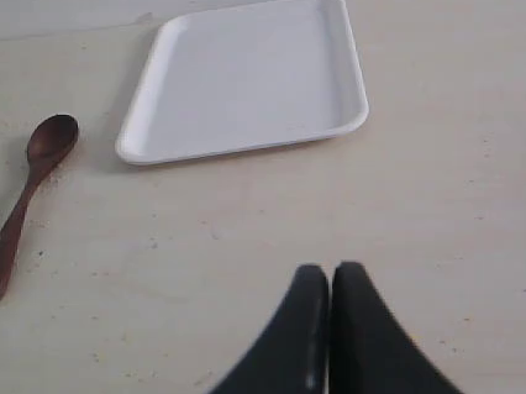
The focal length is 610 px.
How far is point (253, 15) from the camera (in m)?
0.645
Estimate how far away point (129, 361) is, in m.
0.320
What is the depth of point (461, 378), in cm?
28.9
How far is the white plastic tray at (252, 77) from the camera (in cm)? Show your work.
Actual size ≈ 19.4 cm
Edges: (134, 94), (357, 61)
Size in pixels = √((357 - 134)² + (94 - 61)²) = 225 px
Distance = focal length × actual size / size in pixels = 610 × 19.4 / 225 = 52.6 cm
